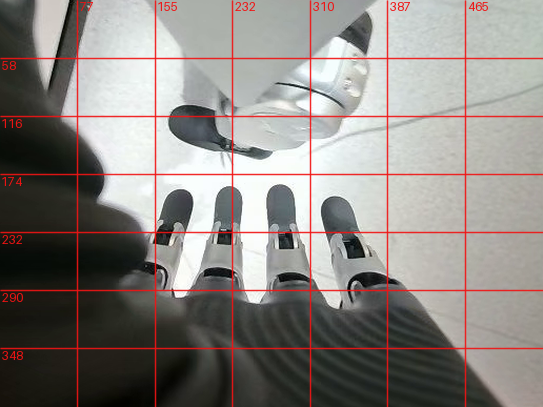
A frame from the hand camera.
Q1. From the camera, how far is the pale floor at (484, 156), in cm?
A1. 55.6

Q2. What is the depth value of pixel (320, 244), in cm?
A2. 55.4

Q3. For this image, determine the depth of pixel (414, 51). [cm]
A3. 51.6

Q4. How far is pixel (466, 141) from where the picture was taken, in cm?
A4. 54.9

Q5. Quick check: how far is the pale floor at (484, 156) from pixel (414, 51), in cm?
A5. 20.4

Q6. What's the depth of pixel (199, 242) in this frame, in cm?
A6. 53.5

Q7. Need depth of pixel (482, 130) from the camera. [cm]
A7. 54.9

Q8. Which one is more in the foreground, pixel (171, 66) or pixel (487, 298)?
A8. pixel (171, 66)

